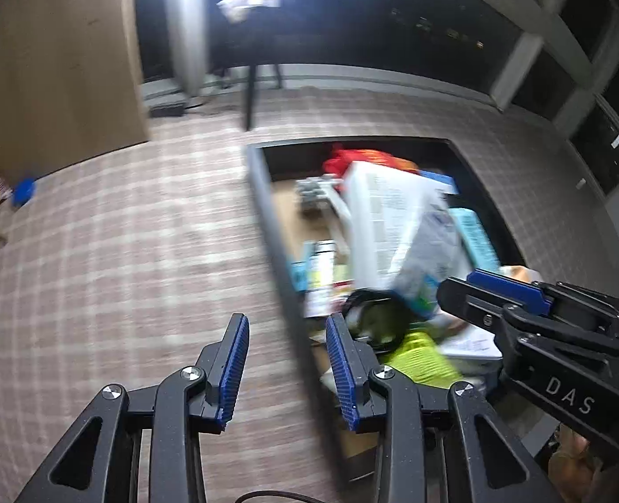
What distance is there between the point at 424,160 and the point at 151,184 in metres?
0.409

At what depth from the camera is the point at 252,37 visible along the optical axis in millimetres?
350

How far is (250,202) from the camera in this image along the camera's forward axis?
1.053 ft

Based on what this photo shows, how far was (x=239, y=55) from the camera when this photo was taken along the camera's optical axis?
37.5 centimetres

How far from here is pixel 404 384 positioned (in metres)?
0.073

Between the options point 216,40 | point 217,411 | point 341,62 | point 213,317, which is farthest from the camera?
point 341,62

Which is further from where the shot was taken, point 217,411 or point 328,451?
point 328,451

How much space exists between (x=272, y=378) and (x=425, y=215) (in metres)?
0.210

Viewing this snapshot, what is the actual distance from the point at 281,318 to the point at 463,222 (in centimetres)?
20.9

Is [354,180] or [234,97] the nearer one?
[354,180]

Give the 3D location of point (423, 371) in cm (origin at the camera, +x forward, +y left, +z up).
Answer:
(17.0, -8.3, -8.6)

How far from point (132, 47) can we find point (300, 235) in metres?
0.348

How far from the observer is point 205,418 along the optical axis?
6.1 centimetres

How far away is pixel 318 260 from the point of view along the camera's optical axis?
277 mm

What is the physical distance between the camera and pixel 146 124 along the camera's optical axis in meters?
0.329

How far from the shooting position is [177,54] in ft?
1.099

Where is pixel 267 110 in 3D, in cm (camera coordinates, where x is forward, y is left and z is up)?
(40.6, 6.6, 23.4)

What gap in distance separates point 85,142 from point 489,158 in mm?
791

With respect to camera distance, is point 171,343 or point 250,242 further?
point 250,242

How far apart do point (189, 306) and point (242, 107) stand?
1.099 feet

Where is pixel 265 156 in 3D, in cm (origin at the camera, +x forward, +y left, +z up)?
(30.6, 5.2, 11.3)

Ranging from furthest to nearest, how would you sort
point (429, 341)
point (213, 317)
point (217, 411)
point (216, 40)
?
point (216, 40) → point (213, 317) → point (429, 341) → point (217, 411)

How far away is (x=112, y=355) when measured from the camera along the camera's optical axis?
0.214 metres
